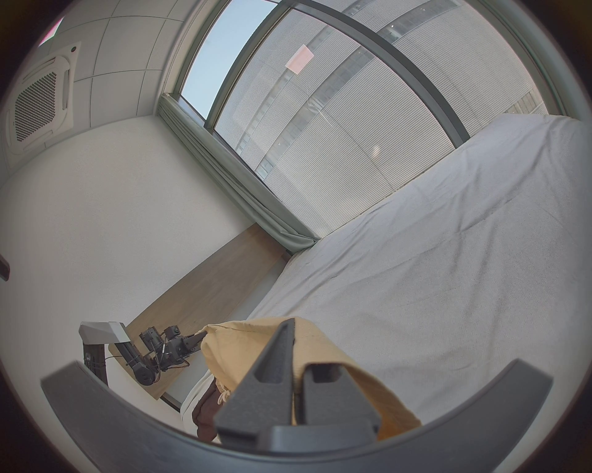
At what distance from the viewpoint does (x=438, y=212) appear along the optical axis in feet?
1.367

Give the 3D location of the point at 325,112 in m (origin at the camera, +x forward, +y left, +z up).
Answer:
(0.960, -0.210, 0.889)

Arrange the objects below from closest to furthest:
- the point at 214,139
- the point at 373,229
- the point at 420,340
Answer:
1. the point at 420,340
2. the point at 373,229
3. the point at 214,139

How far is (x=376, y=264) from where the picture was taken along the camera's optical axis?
492 millimetres

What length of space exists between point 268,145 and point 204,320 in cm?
141.0

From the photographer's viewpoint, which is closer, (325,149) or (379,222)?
(379,222)

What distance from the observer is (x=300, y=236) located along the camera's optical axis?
1.348 metres

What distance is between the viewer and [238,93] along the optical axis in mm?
1107

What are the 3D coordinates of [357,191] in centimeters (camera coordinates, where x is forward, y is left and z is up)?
(114.3, -46.2, 34.3)

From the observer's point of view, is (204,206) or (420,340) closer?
(420,340)

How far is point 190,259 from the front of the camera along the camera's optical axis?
1001 millimetres

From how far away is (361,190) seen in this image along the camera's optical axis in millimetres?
1127

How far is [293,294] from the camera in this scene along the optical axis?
0.777 m

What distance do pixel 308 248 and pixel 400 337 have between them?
1083 mm

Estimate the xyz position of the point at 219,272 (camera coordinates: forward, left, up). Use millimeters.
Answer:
(1050, 538, -254)

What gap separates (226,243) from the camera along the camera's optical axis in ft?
4.103

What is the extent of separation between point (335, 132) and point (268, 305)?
123.4 centimetres

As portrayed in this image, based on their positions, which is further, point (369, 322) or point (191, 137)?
point (191, 137)

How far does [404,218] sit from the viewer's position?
0.572m

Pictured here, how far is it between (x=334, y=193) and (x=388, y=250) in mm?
830

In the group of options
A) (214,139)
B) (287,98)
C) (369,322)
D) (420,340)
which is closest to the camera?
(420,340)

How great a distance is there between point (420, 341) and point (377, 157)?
1110 mm

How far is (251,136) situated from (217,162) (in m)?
0.390
